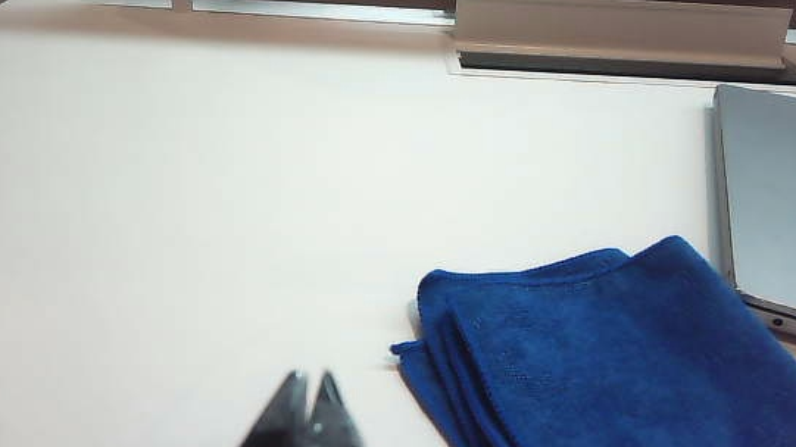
Horizontally, the blue rag is offset from the gripper to the right.
The along-axis distance from the fingertips to the blue rag works out to 15.2 cm.
